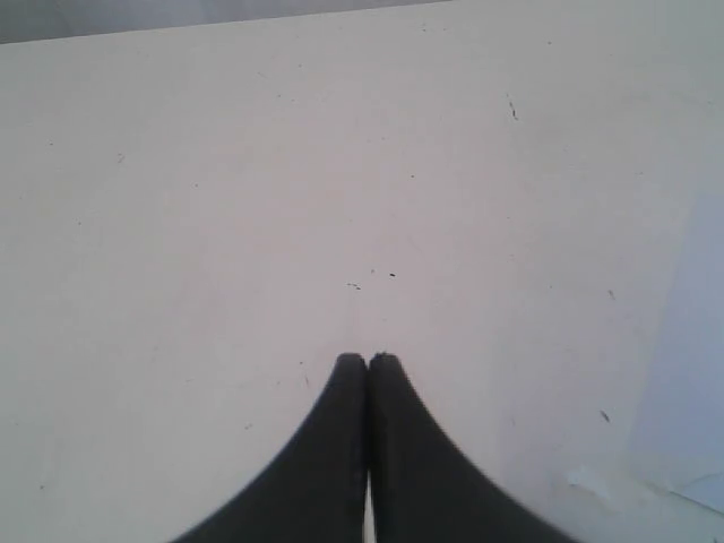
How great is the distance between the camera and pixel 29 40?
722 mm

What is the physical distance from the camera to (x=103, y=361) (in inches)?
12.09

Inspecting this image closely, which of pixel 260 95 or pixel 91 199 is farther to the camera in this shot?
pixel 260 95

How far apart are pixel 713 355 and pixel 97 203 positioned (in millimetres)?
408

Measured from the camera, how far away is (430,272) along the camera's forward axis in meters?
0.330

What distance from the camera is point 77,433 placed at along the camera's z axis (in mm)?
275

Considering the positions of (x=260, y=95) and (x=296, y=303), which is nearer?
(x=296, y=303)

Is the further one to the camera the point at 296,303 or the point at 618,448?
the point at 296,303

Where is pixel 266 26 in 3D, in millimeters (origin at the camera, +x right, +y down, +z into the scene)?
(-112, -261, 666)

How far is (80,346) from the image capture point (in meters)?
0.317

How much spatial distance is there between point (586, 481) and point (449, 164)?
243mm

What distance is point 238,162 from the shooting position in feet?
1.465

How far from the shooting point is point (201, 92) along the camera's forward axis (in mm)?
550

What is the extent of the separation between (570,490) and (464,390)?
0.061 meters

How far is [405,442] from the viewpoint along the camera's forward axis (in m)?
0.082

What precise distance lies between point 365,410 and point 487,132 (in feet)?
1.244

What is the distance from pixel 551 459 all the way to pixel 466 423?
0.038 meters

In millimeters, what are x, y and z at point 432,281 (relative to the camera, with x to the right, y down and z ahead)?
(42, 20, 324)

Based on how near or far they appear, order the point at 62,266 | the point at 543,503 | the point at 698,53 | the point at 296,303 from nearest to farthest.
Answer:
the point at 543,503 < the point at 296,303 < the point at 62,266 < the point at 698,53

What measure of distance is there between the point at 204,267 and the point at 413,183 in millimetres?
156

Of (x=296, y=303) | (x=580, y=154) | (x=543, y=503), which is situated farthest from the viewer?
(x=580, y=154)

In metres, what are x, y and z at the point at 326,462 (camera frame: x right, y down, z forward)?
(-0.005, 0.029, 0.076)

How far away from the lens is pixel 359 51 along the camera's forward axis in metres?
0.583
